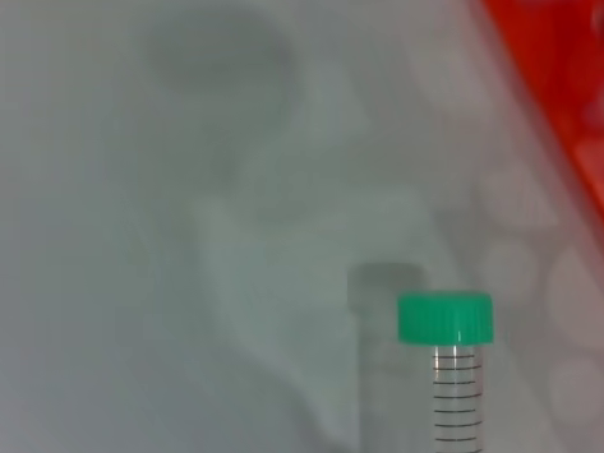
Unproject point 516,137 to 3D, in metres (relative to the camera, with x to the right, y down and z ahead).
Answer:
(0.057, -0.024, 0.215)

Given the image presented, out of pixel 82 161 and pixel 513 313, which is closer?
pixel 82 161

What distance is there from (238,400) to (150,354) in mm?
25

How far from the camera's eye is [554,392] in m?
0.21

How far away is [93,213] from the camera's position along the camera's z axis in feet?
0.62

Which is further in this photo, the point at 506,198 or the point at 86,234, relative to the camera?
the point at 506,198

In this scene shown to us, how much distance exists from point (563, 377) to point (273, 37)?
0.12 meters

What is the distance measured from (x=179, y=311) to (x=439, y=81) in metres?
0.09

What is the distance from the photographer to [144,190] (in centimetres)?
19.3

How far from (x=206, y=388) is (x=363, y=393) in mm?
41

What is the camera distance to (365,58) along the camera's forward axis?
0.21 meters

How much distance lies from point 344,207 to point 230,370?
52mm

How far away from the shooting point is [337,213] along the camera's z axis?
0.20 m

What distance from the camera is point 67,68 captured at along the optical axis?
0.19 meters

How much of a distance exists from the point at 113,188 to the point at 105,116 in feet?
0.06

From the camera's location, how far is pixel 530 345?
213 mm

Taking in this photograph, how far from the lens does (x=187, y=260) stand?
0.20 m

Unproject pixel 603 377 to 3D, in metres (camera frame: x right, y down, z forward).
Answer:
(0.082, 0.041, 0.217)

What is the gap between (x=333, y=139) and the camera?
0.669 feet

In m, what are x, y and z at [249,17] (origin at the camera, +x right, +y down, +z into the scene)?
(-0.013, -0.053, 0.200)

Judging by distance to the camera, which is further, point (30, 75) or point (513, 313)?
point (513, 313)
